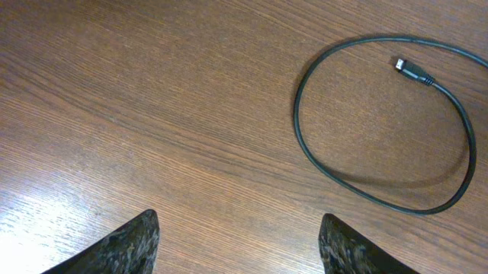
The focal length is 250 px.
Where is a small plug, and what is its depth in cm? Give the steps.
Location: (412, 71)
Edge pixels: (396, 63), (433, 81)
Size in pixels = sqrt((433 - 396)**2 + (81 - 63)**2) = 41 px
Real size ~ 4.6 cm
Depth = focal length * real size / size in pixels = 250 * 4.6 / 41 = 28.0 cm
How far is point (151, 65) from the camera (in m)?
0.268
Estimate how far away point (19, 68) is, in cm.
26.5
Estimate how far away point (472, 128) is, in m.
0.273
